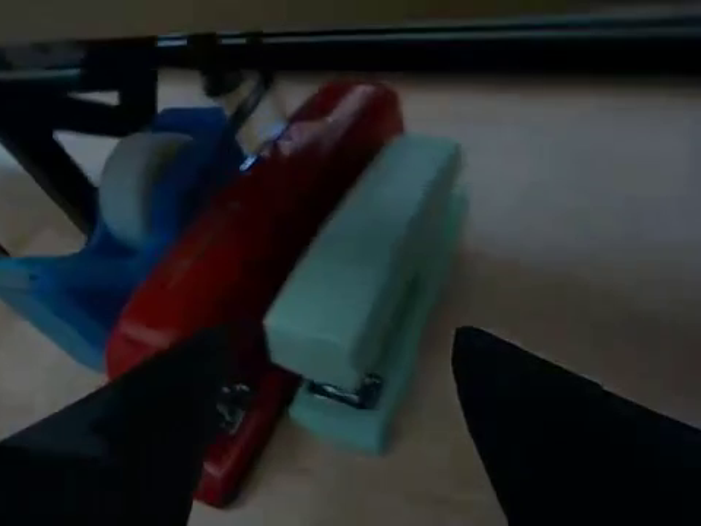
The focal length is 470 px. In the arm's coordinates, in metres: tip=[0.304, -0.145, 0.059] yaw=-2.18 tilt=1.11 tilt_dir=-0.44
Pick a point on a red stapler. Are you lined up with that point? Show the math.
Red stapler: pixel (256, 271)
Where the gripper would land if lowered vertically: (373, 431)
Error right in the image ≈ -0.026 m
Error up in the image ≈ 0.038 m
Image right, in the arm's axes = (cos(yaw), sin(yaw)) = (cos(-2.18), sin(-2.18)) = (-0.572, -0.820)
Image up, in the arm's axes = (-sin(yaw), cos(yaw)) = (0.820, -0.572)
Move = error right × image right + error up × image up = -0.026 × (-0.572, -0.820) + 0.038 × (0.820, -0.572) = (0.046, 0.000) m
Target = tip + move = (0.304, -0.145) + (0.046, 0.000) = (0.350, -0.145) m
Length of the move = √(0.046² + 0.000²) = 0.046 m
Lined up (within 0.02 m)? 0.046 ≥ 0.02, so no
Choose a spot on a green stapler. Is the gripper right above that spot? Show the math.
Green stapler: pixel (367, 298)
Where the gripper would land if lowered vertically: (373, 431)
Error right in the image ≈ 0.008 m
Error up in the image ≈ 0.018 m
Image right, in the arm's axes = (cos(yaw), sin(yaw)) = (cos(-2.18), sin(-2.18)) = (-0.572, -0.820)
Image up, in the arm's axes = (-sin(yaw), cos(yaw)) = (0.820, -0.572)
Move = error right × image right + error up × image up = 0.008 × (-0.572, -0.820) + 0.018 × (0.820, -0.572) = (0.010, -0.017) m
Target = tip + move = (0.304, -0.145) + (0.010, -0.017) = (0.314, -0.162) m
Length of the move = √(0.010² + (-0.017)²) = 0.01972 m
Lined up (within 0.02 m)? 0.01972 < 0.02, so yes
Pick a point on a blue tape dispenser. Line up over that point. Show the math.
Blue tape dispenser: pixel (104, 256)
Where the gripper would land if lowered vertically: (373, 431)
Error right in the image ≈ -0.090 m
Error up in the image ≈ 0.065 m
Image right, in the arm's axes = (cos(yaw), sin(yaw)) = (cos(-2.18), sin(-2.18)) = (-0.572, -0.820)
Image up, in the arm's axes = (-sin(yaw), cos(yaw)) = (0.820, -0.572)
Move = error right × image right + error up × image up = -0.090 × (-0.572, -0.820) + 0.065 × (0.820, -0.572) = (0.105, 0.037) m
Target = tip + move = (0.304, -0.145) + (0.105, 0.037) = (0.409, -0.108) m
Length of the move = √(0.105² + 0.037²) = 0.111 m
Lined up already (within 0.02 m)? 0.111 ≥ 0.02, so no
